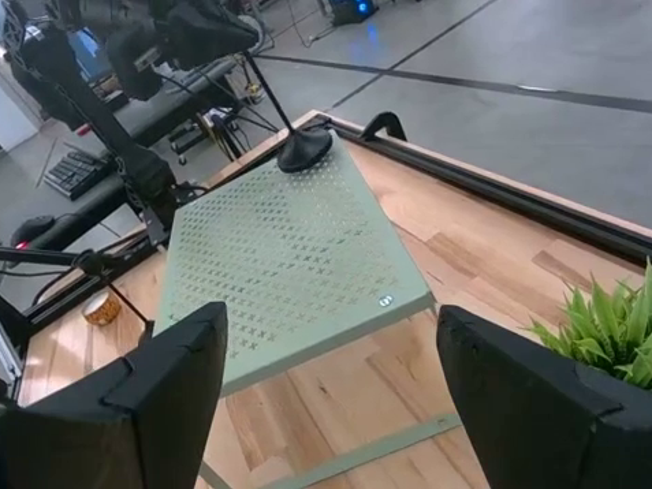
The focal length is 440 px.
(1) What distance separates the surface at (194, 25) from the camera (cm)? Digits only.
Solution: 41.6
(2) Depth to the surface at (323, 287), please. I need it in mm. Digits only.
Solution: 341
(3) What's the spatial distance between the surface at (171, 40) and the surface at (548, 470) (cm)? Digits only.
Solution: 46.9
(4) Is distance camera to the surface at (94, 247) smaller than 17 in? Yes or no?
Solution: No.
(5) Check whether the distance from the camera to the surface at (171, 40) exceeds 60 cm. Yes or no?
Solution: No.
